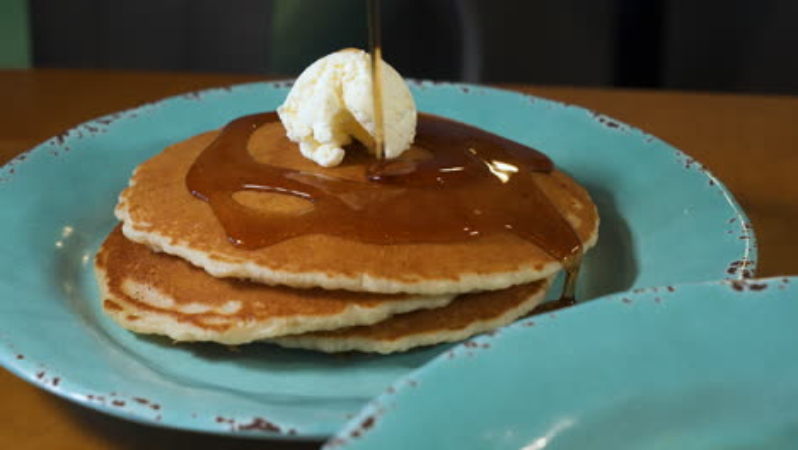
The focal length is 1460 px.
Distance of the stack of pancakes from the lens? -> around 42.8 centimetres
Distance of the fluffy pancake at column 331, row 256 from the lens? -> around 43.3 centimetres
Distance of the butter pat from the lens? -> around 48.1 centimetres
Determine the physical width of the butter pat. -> around 4.5 centimetres
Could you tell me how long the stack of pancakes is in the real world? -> around 14.7 centimetres
